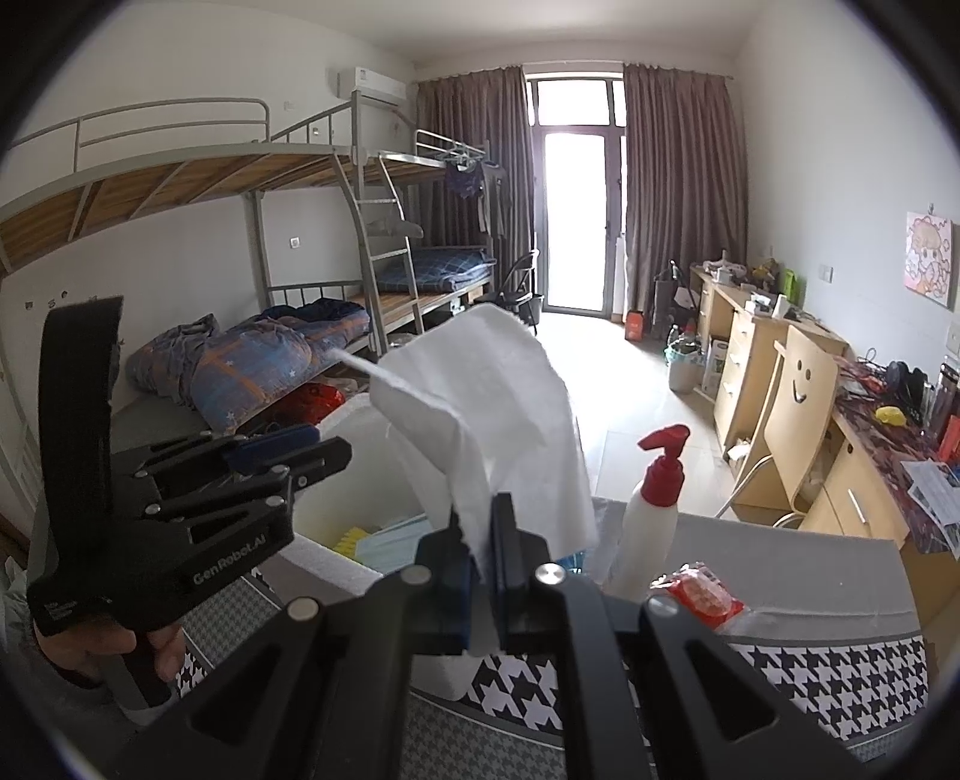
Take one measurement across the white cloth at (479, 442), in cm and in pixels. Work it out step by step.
Physical size ≈ 7.0 cm
Opposite edges: (409, 481), (567, 394)
Size in the image = √((567 − 409)² + (481 − 394)²) = 180 px
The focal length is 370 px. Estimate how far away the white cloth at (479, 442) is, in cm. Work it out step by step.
Distance from the camera = focal length × physical size ÷ size in the image = 370 × 7.0 ÷ 180 = 14.4 cm
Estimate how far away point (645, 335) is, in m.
2.933
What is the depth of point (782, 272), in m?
1.665
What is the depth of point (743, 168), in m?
2.057
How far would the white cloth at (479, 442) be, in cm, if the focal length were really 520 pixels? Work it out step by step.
Distance from the camera = focal length × physical size ÷ size in the image = 520 × 7.0 ÷ 180 = 20.2 cm
